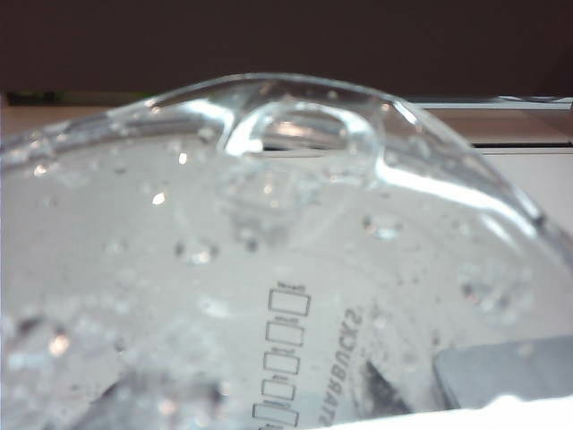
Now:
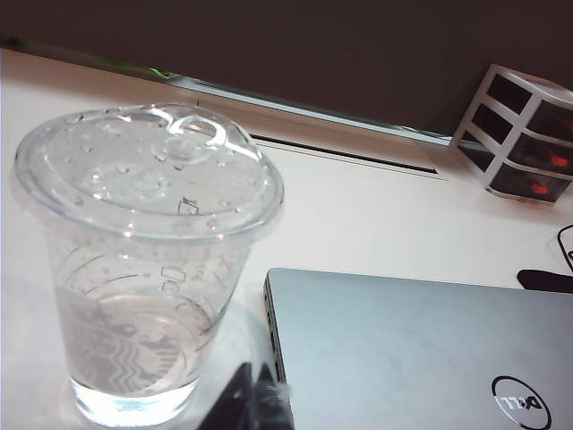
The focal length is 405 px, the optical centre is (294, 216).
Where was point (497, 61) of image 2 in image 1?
out of view
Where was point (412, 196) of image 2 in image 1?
[564, 184]
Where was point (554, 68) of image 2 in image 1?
out of view
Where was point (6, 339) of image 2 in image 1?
out of view
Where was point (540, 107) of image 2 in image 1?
out of view
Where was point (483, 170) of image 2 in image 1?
out of view
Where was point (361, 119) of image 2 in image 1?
[455, 99]
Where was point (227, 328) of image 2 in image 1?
out of view
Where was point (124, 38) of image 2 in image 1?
[165, 67]
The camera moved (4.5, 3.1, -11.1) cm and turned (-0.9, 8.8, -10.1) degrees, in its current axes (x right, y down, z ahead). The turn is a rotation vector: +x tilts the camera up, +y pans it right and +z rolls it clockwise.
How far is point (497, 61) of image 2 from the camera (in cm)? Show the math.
Match in image 1: out of view, so can't triangulate
Estimated depth ≈ 65.4 cm
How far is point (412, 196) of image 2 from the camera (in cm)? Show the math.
Match in image 1: (564, 184)
Lens distortion: small
Without the rotation = (564, 184) rotated by (0.9, -8.8, 10.1) degrees = (484, 219)
Parallax in x = 484 - 412 = 72 px
Pixels from centre = 484 - 294 = 190 px
Depth = (focal length × move right - pixels from centre × move ahead) / parallax = (405 × 4.5 - 190 × (-11.1)) / 72 = (1822.5 - (-2109)) / 72 = 3931.5 / 72 = 54.6 cm
